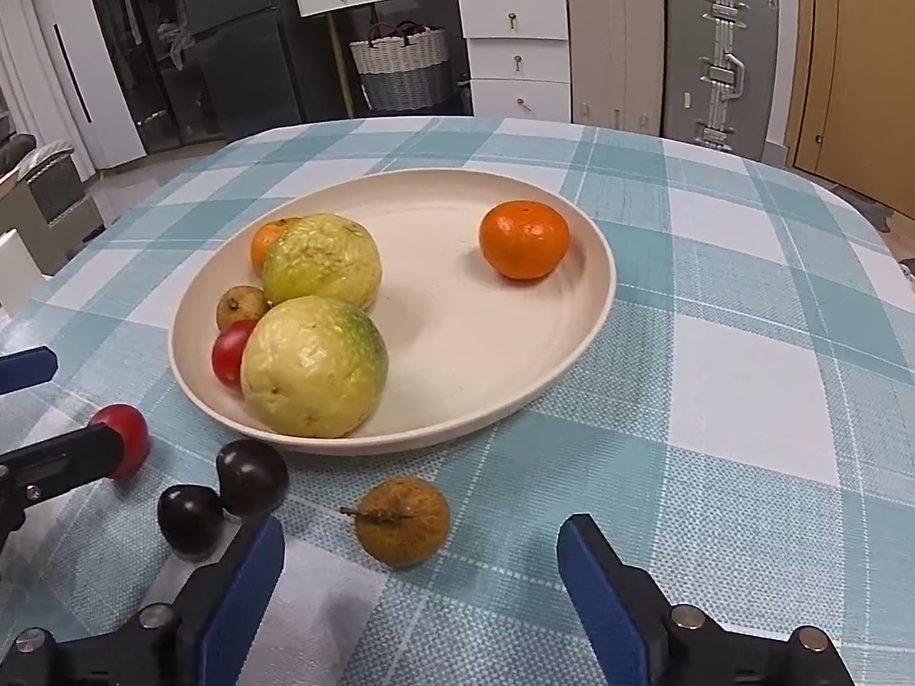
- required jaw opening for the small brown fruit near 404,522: 0.028 m
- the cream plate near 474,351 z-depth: 0.194 m
